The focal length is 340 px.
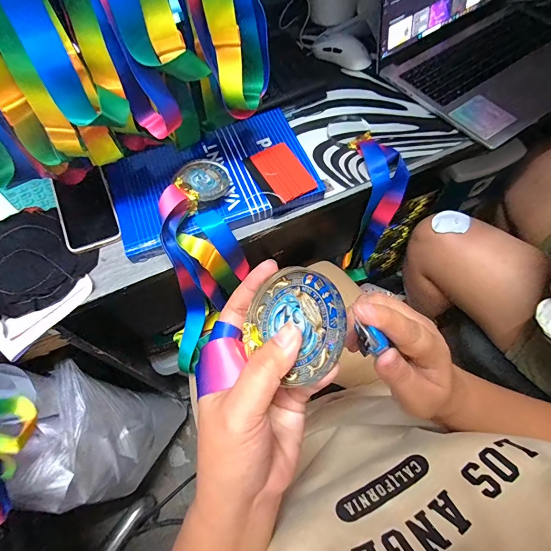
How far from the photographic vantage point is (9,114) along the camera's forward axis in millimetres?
341

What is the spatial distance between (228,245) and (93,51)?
255mm

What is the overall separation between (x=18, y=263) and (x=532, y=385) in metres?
0.87

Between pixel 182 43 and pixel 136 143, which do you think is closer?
pixel 182 43

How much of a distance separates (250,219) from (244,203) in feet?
0.08

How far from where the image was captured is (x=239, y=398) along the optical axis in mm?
181

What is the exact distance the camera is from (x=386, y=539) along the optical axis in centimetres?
21.9

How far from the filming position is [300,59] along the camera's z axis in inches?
24.90

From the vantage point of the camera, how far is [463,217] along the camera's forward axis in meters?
0.65

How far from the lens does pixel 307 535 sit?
9.09 inches

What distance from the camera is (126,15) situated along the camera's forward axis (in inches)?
12.63

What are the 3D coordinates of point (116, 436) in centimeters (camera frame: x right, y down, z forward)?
(-28.4, 28.6, 61.1)

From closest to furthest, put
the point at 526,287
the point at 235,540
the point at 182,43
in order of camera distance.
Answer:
the point at 235,540, the point at 182,43, the point at 526,287

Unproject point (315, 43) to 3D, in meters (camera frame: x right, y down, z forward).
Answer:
(0.078, -0.456, 0.676)

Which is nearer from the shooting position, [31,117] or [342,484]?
[342,484]

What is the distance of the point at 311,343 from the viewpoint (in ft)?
0.62

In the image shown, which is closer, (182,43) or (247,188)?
(182,43)

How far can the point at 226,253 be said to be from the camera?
48.5cm

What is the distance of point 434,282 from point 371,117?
34.6cm

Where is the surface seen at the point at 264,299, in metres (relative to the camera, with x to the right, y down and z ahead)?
(-0.007, 0.015, 0.221)

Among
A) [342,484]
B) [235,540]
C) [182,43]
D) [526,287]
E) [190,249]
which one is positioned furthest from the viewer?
[526,287]

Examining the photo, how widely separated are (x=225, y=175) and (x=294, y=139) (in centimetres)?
13.4

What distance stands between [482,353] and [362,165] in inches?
18.29
